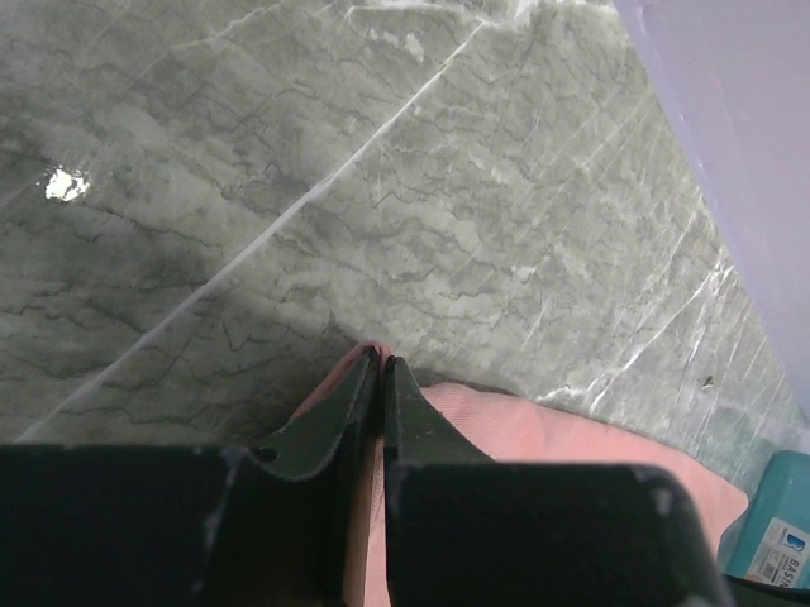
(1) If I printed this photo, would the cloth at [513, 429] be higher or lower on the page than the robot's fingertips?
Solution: Lower.
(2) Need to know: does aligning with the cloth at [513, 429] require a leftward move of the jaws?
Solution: No.
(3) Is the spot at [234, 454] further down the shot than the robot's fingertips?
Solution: Yes.
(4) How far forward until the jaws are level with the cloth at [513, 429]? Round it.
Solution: ~2 cm.
